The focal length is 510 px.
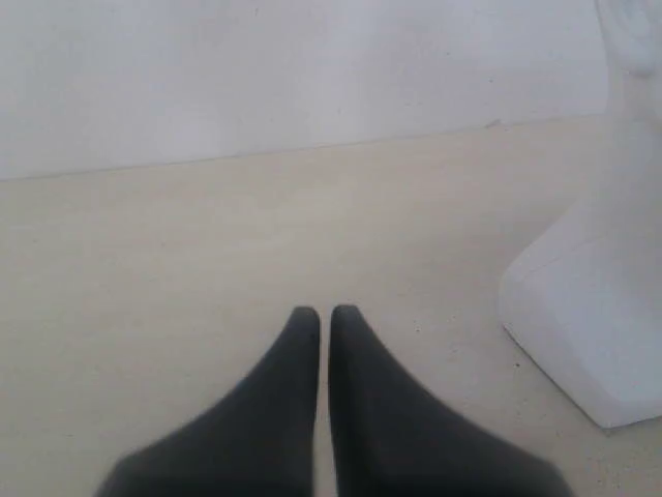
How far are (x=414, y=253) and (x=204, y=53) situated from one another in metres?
0.327

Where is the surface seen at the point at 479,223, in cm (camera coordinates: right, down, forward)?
(14.2, -0.2, 48.2)

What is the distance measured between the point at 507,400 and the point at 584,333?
6.0cm

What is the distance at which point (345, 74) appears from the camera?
601 millimetres

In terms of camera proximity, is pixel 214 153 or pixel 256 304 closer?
pixel 256 304

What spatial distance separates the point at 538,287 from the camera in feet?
1.043

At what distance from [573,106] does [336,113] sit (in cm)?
30.7

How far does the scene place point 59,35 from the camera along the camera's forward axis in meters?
0.543

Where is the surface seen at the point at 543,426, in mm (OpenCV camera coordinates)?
(123, 115, 294)

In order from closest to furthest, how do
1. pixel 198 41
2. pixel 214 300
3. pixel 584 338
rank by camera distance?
pixel 584 338 < pixel 214 300 < pixel 198 41

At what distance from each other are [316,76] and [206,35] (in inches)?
5.07

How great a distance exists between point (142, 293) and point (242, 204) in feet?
0.509

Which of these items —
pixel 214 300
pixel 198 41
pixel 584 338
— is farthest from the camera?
pixel 198 41

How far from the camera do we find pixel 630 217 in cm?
26.8

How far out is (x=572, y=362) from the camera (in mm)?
300

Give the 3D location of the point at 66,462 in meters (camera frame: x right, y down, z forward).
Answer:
(-0.147, 0.133, 0.289)

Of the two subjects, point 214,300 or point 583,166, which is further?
point 583,166

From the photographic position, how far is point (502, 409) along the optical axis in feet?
0.999

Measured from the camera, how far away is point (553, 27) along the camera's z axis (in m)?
0.604

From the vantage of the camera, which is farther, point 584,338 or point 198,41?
point 198,41

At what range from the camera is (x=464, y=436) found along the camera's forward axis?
2.56 inches

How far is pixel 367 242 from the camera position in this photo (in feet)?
1.524

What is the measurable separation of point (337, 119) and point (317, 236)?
0.688ft
